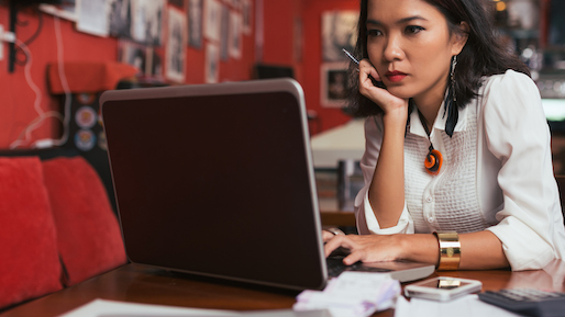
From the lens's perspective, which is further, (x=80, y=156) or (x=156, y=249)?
(x=80, y=156)

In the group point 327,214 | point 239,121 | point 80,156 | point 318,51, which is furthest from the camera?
point 318,51

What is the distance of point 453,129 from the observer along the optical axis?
4.01ft

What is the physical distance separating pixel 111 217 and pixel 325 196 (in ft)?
2.87

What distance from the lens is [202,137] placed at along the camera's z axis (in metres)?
0.71

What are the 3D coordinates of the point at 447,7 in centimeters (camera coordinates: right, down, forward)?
(33, -31, 118)

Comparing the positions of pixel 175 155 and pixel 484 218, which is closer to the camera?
pixel 175 155

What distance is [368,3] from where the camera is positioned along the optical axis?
131 cm

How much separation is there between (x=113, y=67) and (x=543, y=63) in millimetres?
6163

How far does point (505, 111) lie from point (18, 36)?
204cm

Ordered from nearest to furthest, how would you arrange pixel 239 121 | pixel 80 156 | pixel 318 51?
pixel 239 121 < pixel 80 156 < pixel 318 51

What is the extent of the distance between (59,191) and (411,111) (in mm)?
1383

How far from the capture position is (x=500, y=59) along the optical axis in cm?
127

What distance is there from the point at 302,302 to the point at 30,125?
220 cm

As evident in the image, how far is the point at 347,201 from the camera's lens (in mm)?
2256

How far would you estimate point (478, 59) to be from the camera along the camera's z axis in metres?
1.26

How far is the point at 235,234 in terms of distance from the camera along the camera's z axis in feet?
2.40

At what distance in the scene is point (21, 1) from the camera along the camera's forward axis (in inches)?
94.4

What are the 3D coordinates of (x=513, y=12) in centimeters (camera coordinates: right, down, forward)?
(283, -179, 715)

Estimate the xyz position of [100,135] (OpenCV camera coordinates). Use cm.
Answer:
(-79, -10, 260)

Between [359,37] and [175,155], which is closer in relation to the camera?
[175,155]

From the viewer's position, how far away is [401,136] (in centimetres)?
123

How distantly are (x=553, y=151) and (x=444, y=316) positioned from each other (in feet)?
13.4
